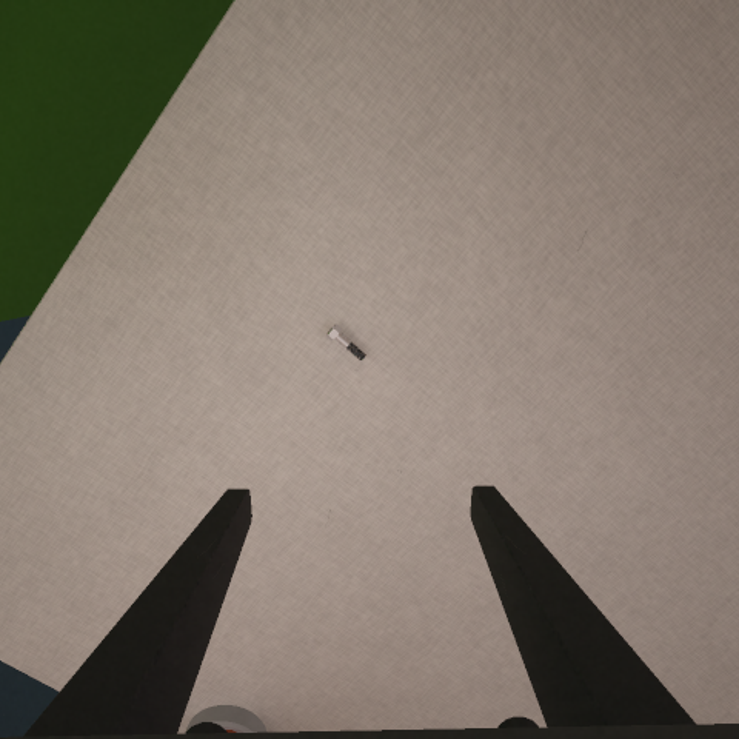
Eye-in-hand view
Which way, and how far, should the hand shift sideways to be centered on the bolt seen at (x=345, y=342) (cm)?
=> 1.2 cm left
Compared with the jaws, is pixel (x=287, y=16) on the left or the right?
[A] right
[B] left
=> B
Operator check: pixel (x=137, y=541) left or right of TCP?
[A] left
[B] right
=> A
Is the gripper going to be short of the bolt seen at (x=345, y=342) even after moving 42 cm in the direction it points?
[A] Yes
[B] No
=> B
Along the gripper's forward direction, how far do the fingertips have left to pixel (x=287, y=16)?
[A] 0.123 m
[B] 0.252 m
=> B
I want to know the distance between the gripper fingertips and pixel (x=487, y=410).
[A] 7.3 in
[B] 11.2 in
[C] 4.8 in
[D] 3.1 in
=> B
